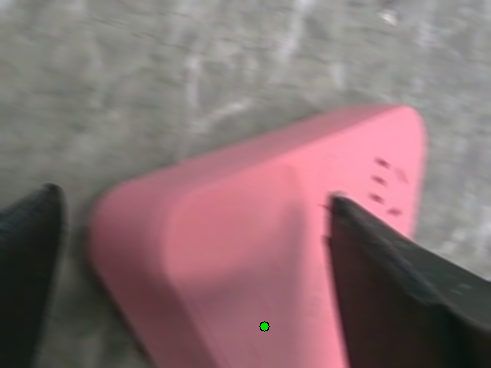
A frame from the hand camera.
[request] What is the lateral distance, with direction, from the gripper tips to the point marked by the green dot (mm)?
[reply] 19 mm to the right
